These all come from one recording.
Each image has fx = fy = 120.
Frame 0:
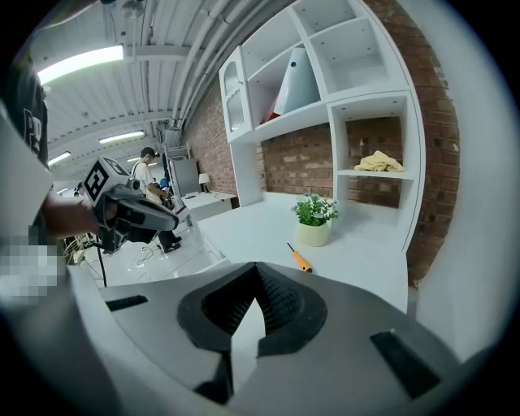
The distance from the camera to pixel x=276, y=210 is 812 mm.
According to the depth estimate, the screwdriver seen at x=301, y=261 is 339 mm from the camera.
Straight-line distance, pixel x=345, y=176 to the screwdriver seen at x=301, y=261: 409 mm.
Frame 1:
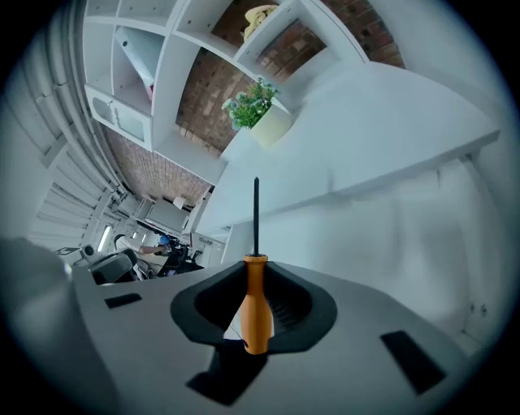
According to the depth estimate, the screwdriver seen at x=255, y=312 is 96 mm from the camera.
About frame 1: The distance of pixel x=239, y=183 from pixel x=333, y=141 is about 317 mm.
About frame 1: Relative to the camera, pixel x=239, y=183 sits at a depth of 423 mm.
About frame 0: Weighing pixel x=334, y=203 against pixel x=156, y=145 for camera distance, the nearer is pixel x=334, y=203.
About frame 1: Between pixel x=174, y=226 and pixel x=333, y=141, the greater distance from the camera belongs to pixel x=174, y=226.
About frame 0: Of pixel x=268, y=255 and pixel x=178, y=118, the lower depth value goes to pixel x=268, y=255.
